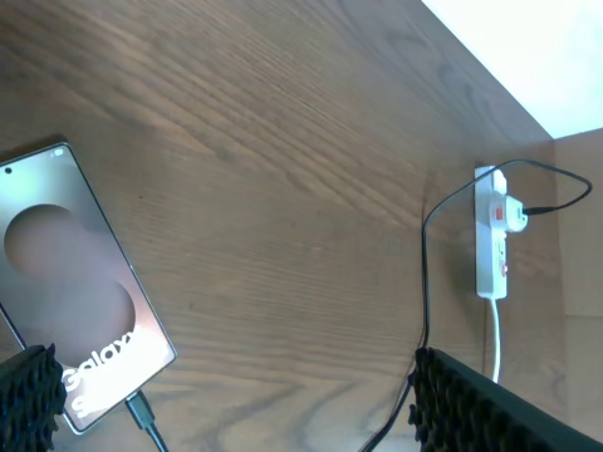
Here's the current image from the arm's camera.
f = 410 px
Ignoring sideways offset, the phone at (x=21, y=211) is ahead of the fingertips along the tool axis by 14.1 cm.
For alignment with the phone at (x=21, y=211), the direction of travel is left.
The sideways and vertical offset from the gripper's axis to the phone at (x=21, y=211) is 12.8 cm to the left and 2.2 cm down.
